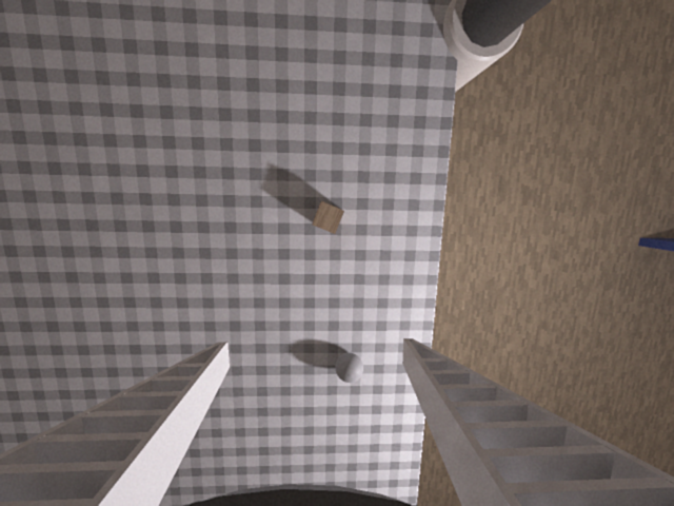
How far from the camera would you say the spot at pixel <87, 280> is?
15 inches.
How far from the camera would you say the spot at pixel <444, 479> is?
51 inches.
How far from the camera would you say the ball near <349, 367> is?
16 inches.
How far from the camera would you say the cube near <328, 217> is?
14 inches.
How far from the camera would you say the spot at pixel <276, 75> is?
14 inches.
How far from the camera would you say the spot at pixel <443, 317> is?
45 inches.
